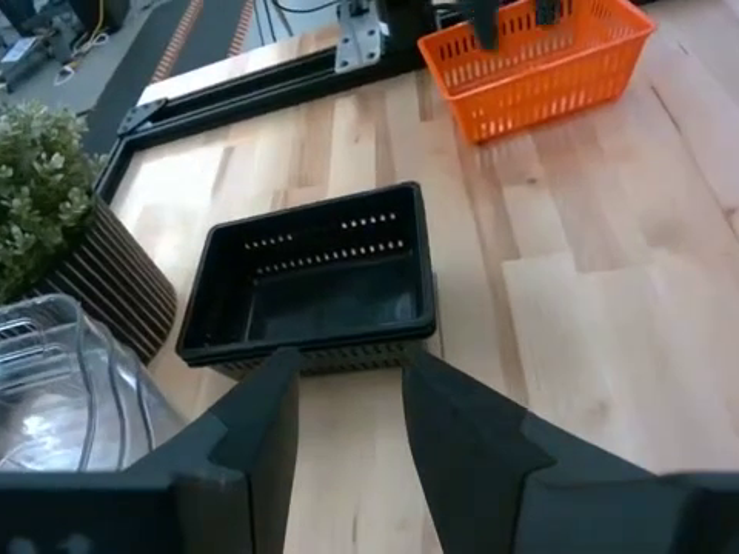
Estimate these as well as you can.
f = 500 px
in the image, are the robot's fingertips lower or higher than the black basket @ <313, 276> In the image, the robot's fingertips appear lower than the black basket @ <313, 276>.
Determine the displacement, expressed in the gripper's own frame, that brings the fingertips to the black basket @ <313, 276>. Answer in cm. Move the gripper 0.6 cm to the left, 7.4 cm down and 27.5 cm forward.
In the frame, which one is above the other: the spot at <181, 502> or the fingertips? In the frame, the fingertips are above the spot at <181, 502>.
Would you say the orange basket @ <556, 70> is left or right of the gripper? I'm going with right.
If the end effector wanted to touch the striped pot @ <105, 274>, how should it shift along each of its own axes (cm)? Measured from the fingertips in the end effector's frame, the striped pot @ <105, 274> lies 15.2 cm to the left, 5.8 cm down and 23.2 cm forward.
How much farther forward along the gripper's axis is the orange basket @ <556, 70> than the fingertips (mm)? Estimated 309 mm.
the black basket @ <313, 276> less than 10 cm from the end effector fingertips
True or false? false
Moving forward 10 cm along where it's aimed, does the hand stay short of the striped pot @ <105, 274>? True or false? true
